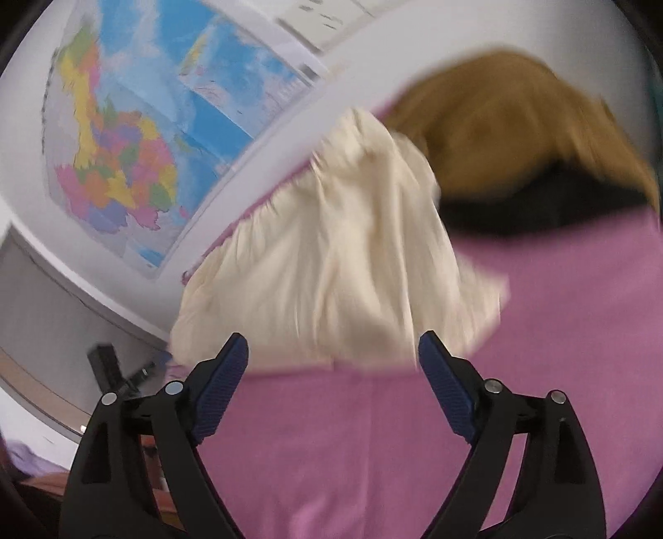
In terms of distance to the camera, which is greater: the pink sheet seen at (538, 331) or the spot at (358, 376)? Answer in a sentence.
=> The spot at (358, 376) lies farther out.
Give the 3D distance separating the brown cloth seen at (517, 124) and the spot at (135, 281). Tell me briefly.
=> Around 1.204 meters.
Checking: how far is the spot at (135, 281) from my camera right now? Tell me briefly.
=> About 0.829 meters from the camera.
